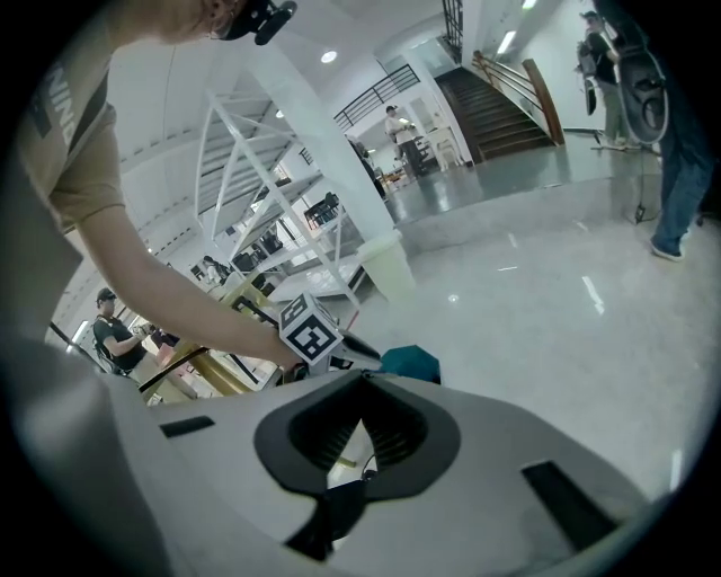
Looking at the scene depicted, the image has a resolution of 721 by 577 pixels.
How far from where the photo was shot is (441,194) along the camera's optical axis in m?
1.554

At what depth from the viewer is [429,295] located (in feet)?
3.343

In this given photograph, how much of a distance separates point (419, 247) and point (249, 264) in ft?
9.829

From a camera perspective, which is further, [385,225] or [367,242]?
[385,225]

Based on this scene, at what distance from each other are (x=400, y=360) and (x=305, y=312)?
0.406 m

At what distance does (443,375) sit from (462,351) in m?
0.138

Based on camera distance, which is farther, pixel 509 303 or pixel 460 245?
pixel 460 245

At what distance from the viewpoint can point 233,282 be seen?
1.163 meters

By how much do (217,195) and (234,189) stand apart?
3.241ft

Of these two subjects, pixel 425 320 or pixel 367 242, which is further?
pixel 367 242

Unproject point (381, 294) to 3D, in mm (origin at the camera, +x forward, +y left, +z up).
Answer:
(1311, -163, -92)

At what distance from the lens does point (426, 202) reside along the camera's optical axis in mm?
1568

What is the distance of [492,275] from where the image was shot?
839 mm

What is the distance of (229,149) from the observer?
46.09 inches

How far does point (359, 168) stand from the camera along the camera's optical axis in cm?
121.1

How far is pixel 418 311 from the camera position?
97.0cm

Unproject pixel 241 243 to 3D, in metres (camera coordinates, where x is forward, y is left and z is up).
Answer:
(1.611, 1.299, 0.425)

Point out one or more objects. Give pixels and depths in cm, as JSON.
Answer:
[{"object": "bin", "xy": [412, 361], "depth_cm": 50.4}]
